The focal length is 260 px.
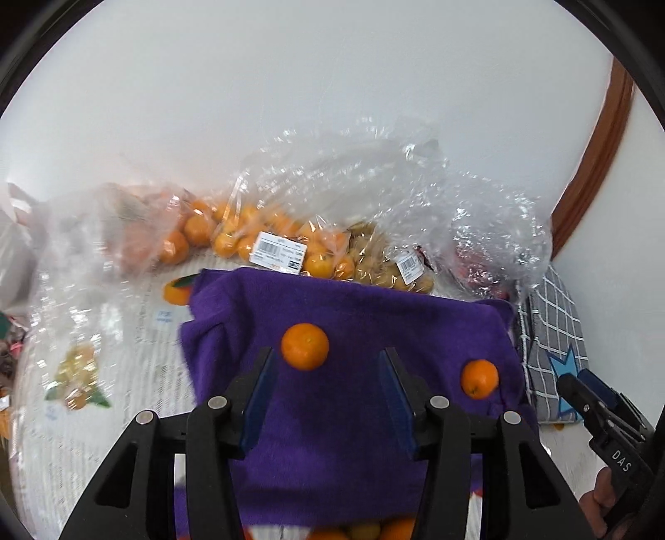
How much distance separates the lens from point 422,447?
61 millimetres

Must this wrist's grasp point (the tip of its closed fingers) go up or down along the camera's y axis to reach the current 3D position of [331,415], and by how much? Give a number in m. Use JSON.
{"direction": "down", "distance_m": 0.072}

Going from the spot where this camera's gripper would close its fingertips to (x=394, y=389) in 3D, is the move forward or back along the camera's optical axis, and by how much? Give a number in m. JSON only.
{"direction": "back", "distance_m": 0.043}

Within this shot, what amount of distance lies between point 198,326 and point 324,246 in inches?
6.39

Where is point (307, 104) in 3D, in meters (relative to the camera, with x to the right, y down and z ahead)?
(-0.025, -0.224, 0.253)

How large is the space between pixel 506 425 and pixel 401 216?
0.949 feet

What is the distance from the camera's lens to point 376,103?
10.35 inches

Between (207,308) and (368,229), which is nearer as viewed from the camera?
(207,308)

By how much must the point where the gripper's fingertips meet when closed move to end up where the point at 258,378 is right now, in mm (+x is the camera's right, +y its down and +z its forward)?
(-26, 0, -41)

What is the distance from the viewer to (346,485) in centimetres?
15.6

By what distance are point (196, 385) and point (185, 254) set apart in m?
0.16

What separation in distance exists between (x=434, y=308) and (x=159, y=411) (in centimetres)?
29.7

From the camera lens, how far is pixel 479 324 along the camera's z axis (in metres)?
0.28

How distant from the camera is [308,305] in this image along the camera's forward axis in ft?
0.82

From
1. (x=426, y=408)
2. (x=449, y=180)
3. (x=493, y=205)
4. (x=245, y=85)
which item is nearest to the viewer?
(x=426, y=408)

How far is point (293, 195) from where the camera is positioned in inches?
11.18

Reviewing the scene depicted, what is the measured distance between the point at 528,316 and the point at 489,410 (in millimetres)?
175

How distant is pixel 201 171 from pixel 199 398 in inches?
10.98

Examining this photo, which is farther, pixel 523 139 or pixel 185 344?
pixel 523 139

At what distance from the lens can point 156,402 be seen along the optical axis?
0.529 ft

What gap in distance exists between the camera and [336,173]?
0.29 m

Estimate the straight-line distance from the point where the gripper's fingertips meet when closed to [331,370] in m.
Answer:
0.10

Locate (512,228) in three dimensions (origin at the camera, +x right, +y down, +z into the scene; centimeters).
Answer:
(24.4, -7.8, 26.8)

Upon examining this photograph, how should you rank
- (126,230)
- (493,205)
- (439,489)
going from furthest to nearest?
(493,205) → (126,230) → (439,489)

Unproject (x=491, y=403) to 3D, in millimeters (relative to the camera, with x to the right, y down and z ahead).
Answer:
(188, 134, 228)

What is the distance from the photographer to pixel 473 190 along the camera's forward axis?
272mm

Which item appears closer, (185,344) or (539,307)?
(185,344)
